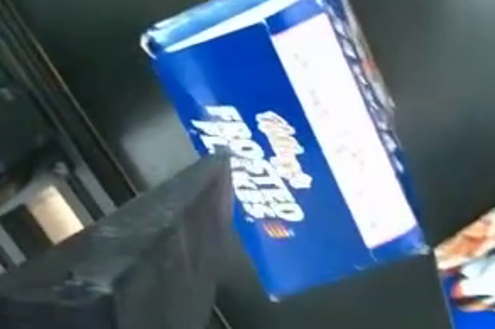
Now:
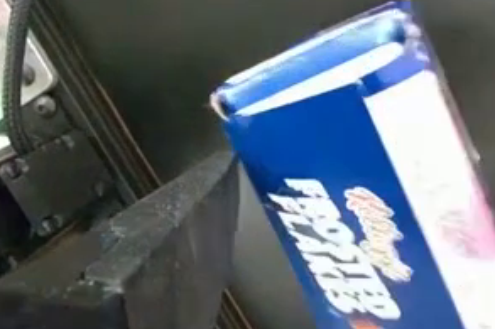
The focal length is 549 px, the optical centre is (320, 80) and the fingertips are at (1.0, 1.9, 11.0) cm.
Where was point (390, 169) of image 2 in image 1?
[293, 95]
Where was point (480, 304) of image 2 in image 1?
[370, 206]
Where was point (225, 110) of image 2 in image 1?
[153, 49]
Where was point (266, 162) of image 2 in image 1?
[188, 93]
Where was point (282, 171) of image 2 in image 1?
[203, 100]
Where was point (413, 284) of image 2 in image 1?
[312, 190]
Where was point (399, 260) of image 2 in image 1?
[301, 171]
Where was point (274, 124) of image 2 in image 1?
[194, 58]
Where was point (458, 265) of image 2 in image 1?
[352, 175]
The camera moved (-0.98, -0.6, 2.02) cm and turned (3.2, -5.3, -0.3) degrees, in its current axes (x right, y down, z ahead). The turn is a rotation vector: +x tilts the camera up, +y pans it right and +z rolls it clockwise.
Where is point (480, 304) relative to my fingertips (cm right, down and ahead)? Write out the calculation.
In image 1: (370, 206)
Lens distortion: small
Corrected for the turn = (370, 206) rotated by (-3.2, 5.3, 0.3) degrees = (422, 241)
Shift in y = 241 − 304 = -63 px
Pixels from centre = 241 − 80 = 161 px
Depth = (focal length × move down − pixels from centre × move ahead) ÷ shift = (549 × (-0.6) − 161 × 2.02) ÷ (-63) = (-329.4 − 325.22) ÷ (-63) = -654.62 ÷ (-63) = 10.4 cm
Right of the camera = (x − centre x) × depth ÷ focal length = (480 − 320) × 10.4 ÷ 549 = 3.0 cm
Down from the camera = (y − centre y) × depth ÷ focal length = (304 − 80) × 10.4 ÷ 549 = 4.2 cm
From the fingertips = (right, down, depth) − fingertips = (3.0, 4.2, 10.4) − (1.0, 1.9, 11.0) = (2.0, 2.3, -0.6) cm
If I closed now, would that point be between the fingertips? no
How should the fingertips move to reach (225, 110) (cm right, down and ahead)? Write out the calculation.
In image 1: (153, 49)
Lens distortion: small
Corrected for the turn = (153, 49) rotated by (-3.2, 5.3, 0.3) degrees = (207, 79)
Shift in y = 79 − 110 = -31 px
Pixels from centre = 79 − 80 = -1 px
Depth = (focal length × move down − pixels from centre × move ahead) ÷ shift = (549 × (-0.6) − (-1) × 2.02) ÷ (-31) = (-329.4 − (-2.02)) ÷ (-31) = -327.38 ÷ (-31) = 10.6 cm
Right of the camera = (x − centre x) × depth ÷ focal length = (225 − 320) × 10.6 ÷ 549 = -1.8 cm
Down from the camera = (y − centre y) × depth ÷ focal length = (110 − 80) × 10.6 ÷ 549 = 0.6 cm
From the fingertips = (right, down, depth) − fingertips = (-1.8, 0.6, 10.6) − (1.0, 1.9, 11.0) = (-2.8, -1.3, -0.4) cm
If I closed now, would that point be between the fingertips? maybe
